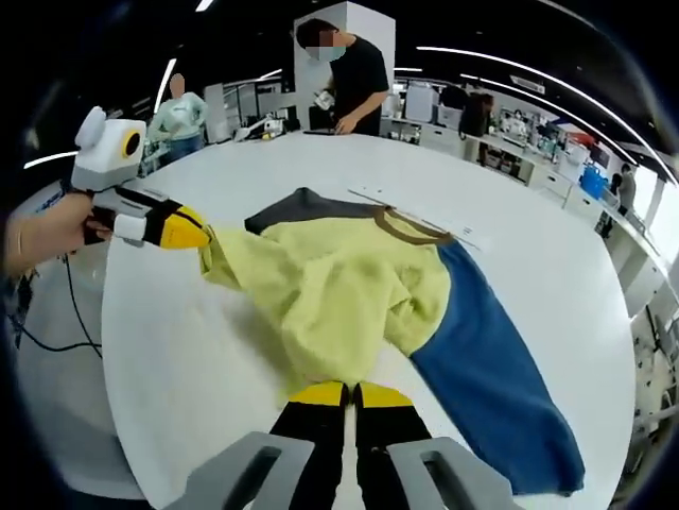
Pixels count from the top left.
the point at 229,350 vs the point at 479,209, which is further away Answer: the point at 479,209
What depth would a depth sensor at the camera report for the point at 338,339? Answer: 12.2 centimetres
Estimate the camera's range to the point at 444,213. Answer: 39.5 centimetres
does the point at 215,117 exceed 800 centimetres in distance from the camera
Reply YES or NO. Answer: NO
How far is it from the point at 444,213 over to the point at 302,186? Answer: 31.3 centimetres
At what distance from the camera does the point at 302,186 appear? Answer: 48.2 centimetres
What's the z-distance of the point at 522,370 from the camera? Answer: 17.4 centimetres
